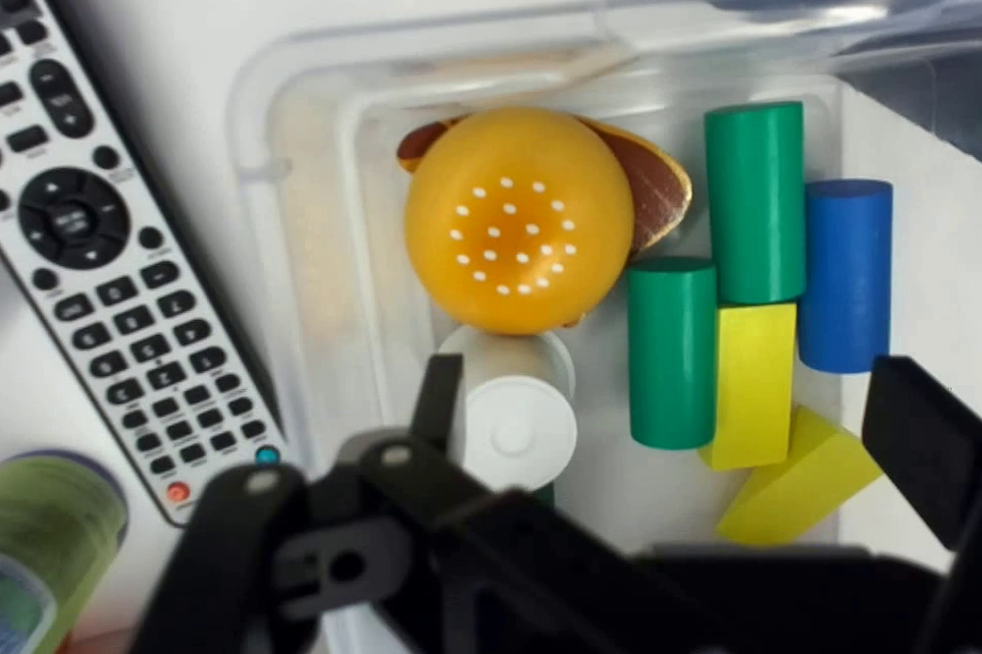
- Is it wrong to say the toy bun isn't to the right of the remote?
- Yes.
- If the camera photo were rotated 360 degrees, which side of the toy bun would the remote appear on: right or left?
- Left.
- Should a rope on the blue cylinder at (846, 276) be pulled rightwards to centre it in the frame?
- No.
- Which way must the camera pan, left or right, for the blue cylinder at (846, 276) to leave the frame without ever passing the middle?
- Left.
